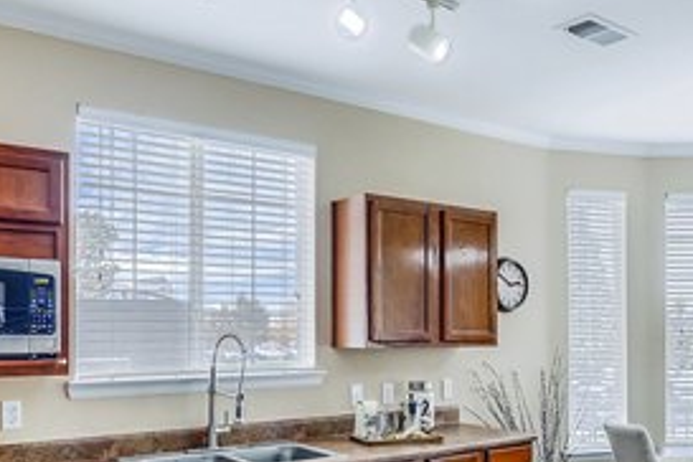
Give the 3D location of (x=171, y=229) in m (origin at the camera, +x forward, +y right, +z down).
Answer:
(3.78, -0.80, 0.01)

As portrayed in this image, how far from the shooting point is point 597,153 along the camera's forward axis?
549 cm

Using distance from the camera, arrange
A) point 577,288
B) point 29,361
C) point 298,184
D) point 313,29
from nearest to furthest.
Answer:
1. point 29,361
2. point 313,29
3. point 298,184
4. point 577,288

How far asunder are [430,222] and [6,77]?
2050mm

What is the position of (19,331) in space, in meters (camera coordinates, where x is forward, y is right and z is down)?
(2.97, -1.18, 0.37)

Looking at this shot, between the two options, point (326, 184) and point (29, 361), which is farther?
point (326, 184)

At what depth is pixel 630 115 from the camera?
188 inches

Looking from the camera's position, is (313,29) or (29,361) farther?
(313,29)

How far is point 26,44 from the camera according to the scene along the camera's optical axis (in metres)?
3.49

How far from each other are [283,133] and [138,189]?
2.67 feet

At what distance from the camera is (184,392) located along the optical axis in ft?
12.0

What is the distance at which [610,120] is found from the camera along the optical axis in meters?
4.89

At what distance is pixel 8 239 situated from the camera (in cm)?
303

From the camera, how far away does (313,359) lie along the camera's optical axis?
13.5 feet

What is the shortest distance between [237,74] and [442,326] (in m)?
1.64

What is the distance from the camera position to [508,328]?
197 inches

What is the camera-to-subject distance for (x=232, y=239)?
3.95m

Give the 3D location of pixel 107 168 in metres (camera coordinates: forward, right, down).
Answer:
(3.64, -1.03, -0.25)

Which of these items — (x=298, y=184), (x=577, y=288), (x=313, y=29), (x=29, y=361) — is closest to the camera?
(x=29, y=361)

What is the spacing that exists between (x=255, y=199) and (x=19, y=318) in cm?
138

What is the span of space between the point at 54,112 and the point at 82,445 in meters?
1.39

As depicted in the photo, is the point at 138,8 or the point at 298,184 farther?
the point at 298,184

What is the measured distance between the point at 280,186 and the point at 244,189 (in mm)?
207
